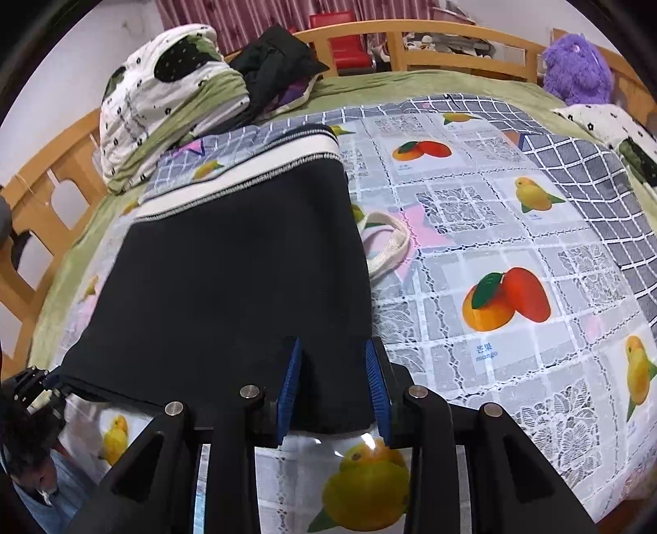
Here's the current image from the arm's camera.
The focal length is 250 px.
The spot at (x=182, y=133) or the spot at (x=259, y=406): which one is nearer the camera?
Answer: spot at (x=259, y=406)
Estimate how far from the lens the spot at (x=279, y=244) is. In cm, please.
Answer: 18.8
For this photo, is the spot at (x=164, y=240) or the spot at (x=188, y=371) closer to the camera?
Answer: spot at (x=188, y=371)
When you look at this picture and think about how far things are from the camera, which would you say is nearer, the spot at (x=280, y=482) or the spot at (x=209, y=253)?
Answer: spot at (x=280, y=482)
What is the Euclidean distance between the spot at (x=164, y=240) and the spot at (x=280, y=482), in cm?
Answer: 25.2
